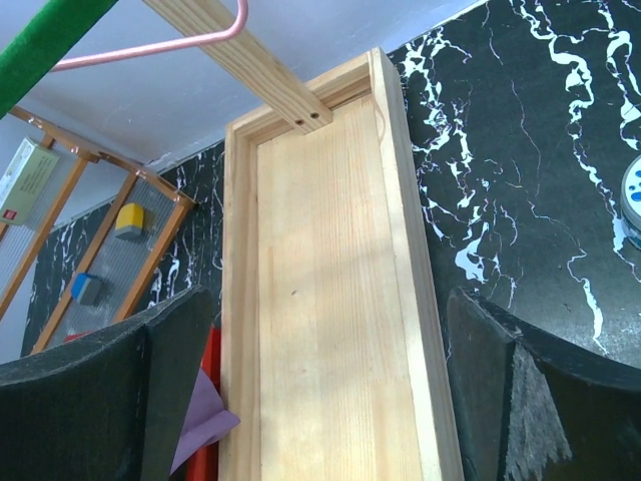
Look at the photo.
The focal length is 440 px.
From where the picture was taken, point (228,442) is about 44.5 cm away.
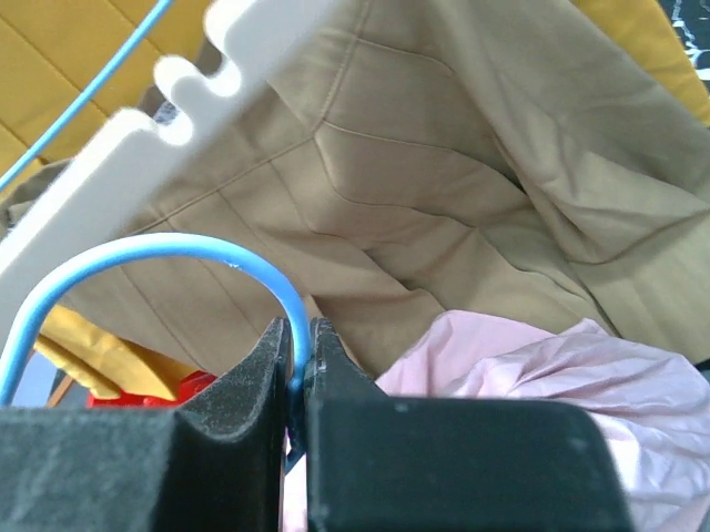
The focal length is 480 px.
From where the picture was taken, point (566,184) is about 28.9 cm away.
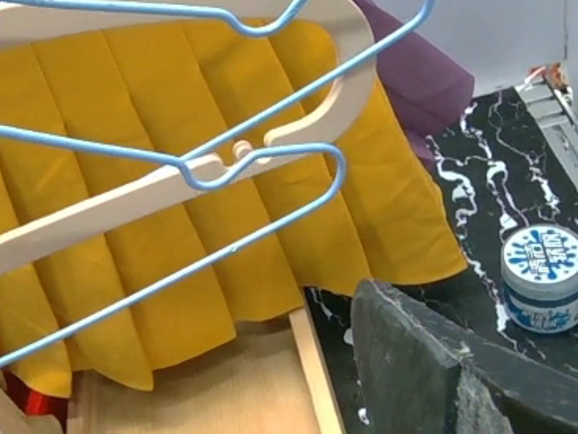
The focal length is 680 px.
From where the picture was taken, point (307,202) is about 52.5 cm away.
